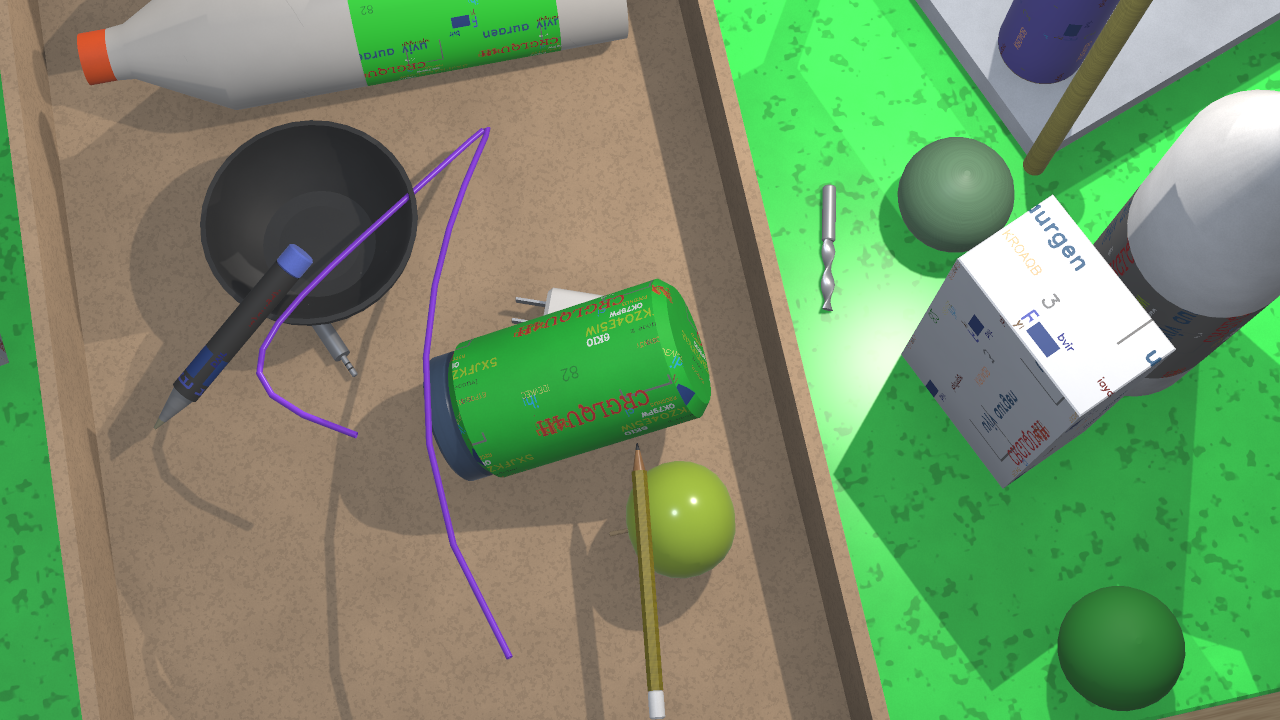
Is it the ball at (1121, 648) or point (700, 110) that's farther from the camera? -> point (700, 110)
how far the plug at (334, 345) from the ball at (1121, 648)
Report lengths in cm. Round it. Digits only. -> 46
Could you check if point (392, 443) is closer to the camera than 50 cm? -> No
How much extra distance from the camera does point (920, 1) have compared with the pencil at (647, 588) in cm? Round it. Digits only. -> 16
